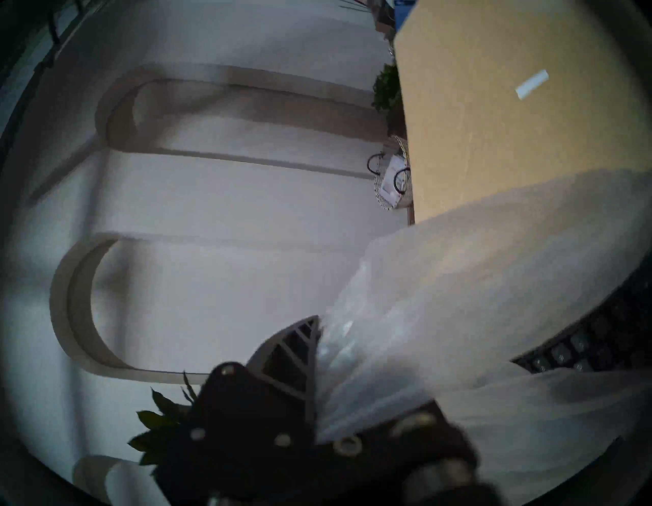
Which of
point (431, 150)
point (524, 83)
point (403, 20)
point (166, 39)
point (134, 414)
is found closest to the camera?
point (524, 83)

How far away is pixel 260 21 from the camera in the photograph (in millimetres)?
1765

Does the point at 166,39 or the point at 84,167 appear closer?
the point at 84,167

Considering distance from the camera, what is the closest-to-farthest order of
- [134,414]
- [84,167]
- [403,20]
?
[134,414], [84,167], [403,20]

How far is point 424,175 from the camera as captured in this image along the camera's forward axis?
387mm

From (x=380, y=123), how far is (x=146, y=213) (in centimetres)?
191.0

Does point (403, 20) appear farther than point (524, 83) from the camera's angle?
Yes

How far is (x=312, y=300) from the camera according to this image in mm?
1632

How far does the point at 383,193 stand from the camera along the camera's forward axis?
141.8 centimetres

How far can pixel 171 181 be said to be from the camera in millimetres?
1367

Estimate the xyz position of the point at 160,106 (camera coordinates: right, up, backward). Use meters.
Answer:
(-1.188, 1.071, -1.624)

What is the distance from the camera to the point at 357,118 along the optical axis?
2022mm

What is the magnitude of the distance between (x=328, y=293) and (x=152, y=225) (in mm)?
1140

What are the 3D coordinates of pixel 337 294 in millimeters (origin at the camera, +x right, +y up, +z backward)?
(108, -296, -1682)

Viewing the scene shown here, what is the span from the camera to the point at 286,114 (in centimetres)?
185.8

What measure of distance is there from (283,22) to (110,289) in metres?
2.430

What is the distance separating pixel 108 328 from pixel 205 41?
212.6 centimetres

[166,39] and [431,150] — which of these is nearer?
[431,150]

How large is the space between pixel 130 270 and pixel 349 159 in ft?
5.581

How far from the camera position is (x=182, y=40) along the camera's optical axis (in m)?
1.553

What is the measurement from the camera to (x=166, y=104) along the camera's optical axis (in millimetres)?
1638

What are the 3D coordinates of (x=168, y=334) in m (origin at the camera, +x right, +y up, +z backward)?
(-0.910, -0.499, -1.381)

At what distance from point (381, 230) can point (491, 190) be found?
142.0 cm
